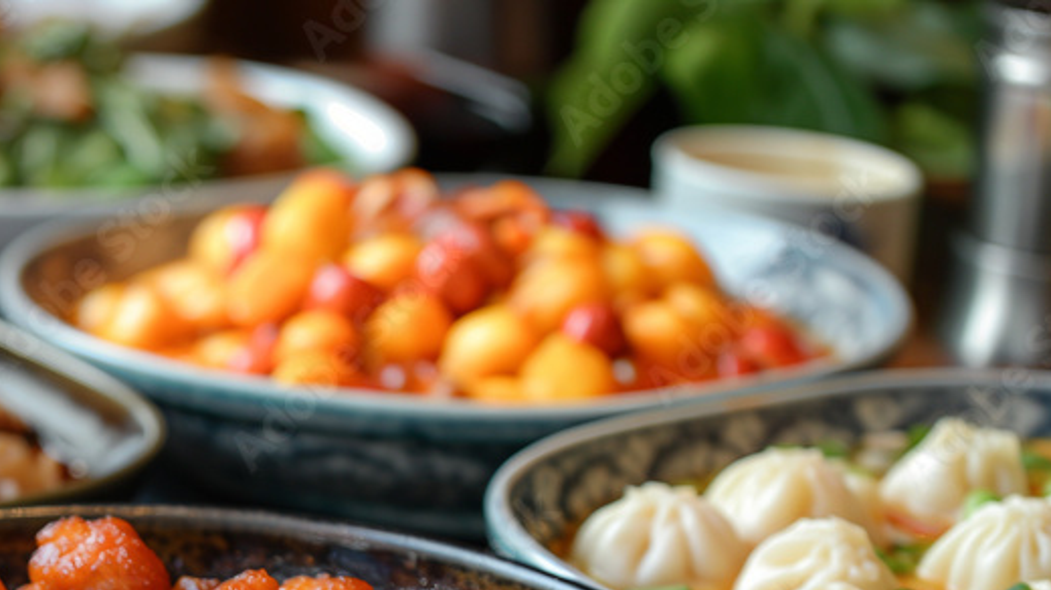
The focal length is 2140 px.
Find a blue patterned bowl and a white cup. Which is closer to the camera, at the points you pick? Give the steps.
Blue patterned bowl: pixel (397, 427), depth ≈ 59.3 cm
White cup: pixel (797, 184), depth ≈ 81.5 cm
Comparison: 59.3 < 81.5
Answer: blue patterned bowl
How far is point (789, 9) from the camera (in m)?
1.085
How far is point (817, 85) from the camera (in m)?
1.026
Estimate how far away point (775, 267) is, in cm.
72.8
